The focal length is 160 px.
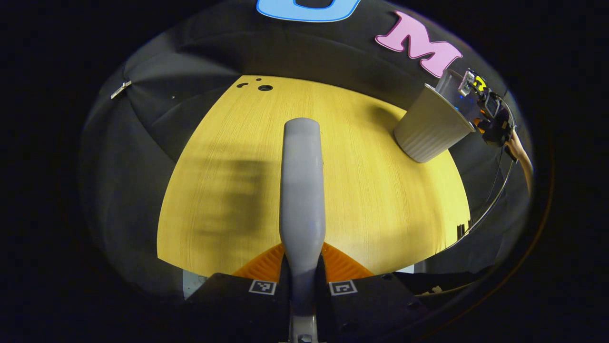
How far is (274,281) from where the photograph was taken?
0.070 meters

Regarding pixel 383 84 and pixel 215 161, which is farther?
pixel 383 84

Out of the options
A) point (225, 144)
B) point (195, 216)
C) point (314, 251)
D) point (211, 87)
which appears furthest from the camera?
point (211, 87)

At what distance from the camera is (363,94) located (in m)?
0.545

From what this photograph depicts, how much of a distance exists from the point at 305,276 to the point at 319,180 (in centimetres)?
8.3

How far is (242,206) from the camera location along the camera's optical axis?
0.831 feet

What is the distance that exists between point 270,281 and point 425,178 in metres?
0.523

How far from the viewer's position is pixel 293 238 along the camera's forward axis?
9.5 cm

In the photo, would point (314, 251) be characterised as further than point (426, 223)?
No

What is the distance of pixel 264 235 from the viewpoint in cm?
23.7

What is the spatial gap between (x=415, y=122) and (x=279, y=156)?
400mm

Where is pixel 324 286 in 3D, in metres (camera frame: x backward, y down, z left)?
(-0.067, 0.075, -0.012)

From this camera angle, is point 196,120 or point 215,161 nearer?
point 215,161

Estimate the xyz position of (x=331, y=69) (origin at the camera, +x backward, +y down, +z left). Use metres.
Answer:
(-0.427, -0.437, -0.105)

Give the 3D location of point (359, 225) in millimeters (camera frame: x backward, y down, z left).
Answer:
(-277, 115, -114)

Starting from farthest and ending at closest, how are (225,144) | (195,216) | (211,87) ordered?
(211,87) → (225,144) → (195,216)

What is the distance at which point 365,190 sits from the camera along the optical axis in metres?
0.317

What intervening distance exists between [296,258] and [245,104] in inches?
17.95

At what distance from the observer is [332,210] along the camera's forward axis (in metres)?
0.283

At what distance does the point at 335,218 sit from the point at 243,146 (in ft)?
0.849

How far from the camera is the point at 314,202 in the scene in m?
0.103

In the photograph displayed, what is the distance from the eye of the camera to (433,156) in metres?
0.345

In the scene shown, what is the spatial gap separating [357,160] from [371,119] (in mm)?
228
